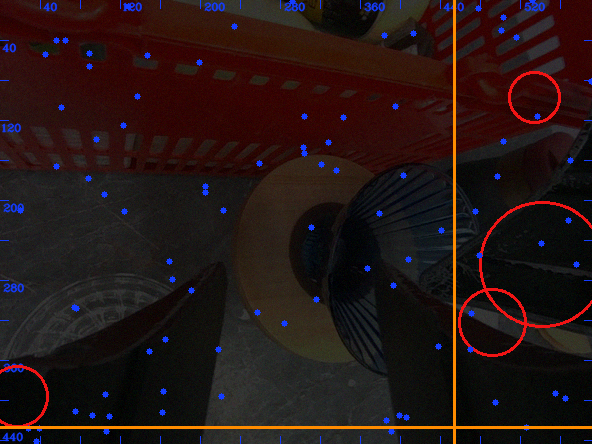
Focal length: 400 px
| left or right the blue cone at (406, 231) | right |
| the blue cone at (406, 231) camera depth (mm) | 213 |
